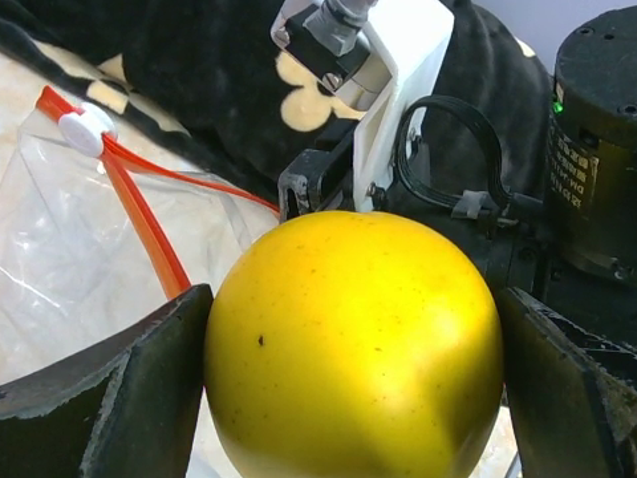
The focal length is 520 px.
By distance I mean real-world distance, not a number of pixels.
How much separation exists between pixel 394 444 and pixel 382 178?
97mm

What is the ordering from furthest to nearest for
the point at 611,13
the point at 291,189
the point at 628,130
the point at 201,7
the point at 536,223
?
1. the point at 201,7
2. the point at 291,189
3. the point at 536,223
4. the point at 611,13
5. the point at 628,130

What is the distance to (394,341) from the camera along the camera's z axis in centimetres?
10.5

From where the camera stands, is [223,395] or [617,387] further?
[223,395]

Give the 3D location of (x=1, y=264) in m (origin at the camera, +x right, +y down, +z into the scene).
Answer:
(-0.230, 0.019, 0.391)

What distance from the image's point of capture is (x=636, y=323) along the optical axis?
14.2cm

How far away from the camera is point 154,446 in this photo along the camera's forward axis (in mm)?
106

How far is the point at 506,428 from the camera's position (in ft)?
2.08

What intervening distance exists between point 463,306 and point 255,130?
425 millimetres

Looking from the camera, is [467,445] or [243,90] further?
[243,90]

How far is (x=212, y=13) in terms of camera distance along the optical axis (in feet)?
1.51

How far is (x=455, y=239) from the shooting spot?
0.18 metres

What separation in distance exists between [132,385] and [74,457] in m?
0.02

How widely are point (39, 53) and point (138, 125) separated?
10.5 cm

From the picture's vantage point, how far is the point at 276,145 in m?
0.52

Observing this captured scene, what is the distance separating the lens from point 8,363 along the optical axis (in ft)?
1.18

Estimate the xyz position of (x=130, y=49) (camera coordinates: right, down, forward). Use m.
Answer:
(-0.173, -0.175, 0.487)

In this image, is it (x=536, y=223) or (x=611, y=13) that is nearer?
(x=611, y=13)

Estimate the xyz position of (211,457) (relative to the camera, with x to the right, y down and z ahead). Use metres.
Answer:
(-0.082, 0.169, 0.407)

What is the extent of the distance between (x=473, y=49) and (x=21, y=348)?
45.9 centimetres

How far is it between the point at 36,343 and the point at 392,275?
34.7 cm

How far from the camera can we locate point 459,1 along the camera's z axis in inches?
20.40

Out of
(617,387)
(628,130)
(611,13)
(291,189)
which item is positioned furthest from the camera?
(291,189)
